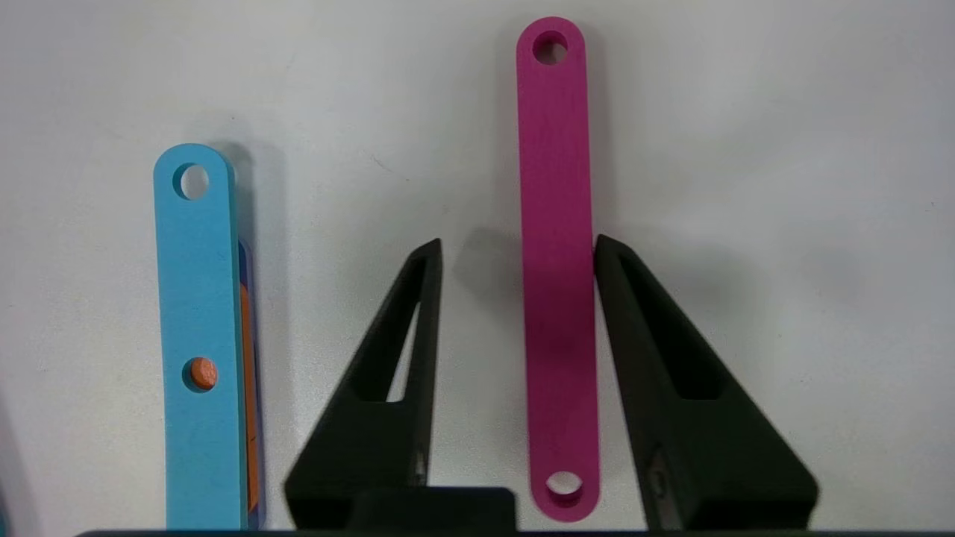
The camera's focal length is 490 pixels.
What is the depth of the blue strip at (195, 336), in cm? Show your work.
Actual size: about 2.1 cm
Edges: (161, 338), (240, 335)
Apparent size = sqrt((240 - 161)^2 + (338 - 335)^2) = 79 px
Distance from the camera = focal length * actual size / apparent size = 490 * 2.1 / 79 = 13.0 cm
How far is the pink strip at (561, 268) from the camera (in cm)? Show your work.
Actual size: about 1.8 cm
Edges: (523, 270), (593, 268)
Apparent size = sqrt((593 - 523)^2 + (270 - 268)^2) = 70 px
Distance from the camera = focal length * actual size / apparent size = 490 * 1.8 / 70 = 12.6 cm
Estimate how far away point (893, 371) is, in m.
0.129
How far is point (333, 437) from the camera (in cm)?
8.5
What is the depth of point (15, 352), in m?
0.138
